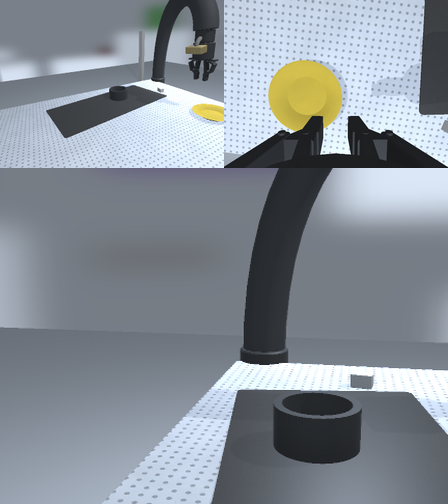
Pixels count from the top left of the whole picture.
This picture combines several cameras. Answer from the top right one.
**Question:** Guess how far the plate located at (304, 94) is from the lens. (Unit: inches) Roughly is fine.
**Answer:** The estimated depth of the plate located at (304, 94) from the camera is 9in.

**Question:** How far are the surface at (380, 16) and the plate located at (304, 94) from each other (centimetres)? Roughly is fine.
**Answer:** The direct distance between the surface at (380, 16) and the plate located at (304, 94) works out to 21cm.

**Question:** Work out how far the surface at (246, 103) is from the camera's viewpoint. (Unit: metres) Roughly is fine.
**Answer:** Along the camera's viewing axis, the surface at (246, 103) is 0.25m out.

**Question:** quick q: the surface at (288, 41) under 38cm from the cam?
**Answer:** yes

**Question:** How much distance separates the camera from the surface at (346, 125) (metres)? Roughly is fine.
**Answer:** The distance between the lens and the surface at (346, 125) is 0.25m.

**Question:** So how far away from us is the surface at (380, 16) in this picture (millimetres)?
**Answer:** From the viewpoint of this photo, the surface at (380, 16) is 220mm away.

